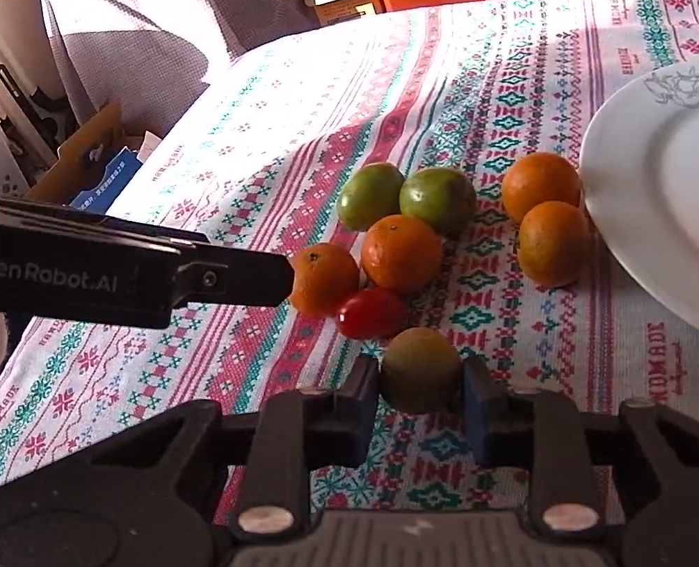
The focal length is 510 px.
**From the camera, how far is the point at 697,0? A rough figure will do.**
~0.27m

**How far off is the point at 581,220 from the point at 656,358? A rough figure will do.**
~0.06m

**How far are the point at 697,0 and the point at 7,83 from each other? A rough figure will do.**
~0.88m

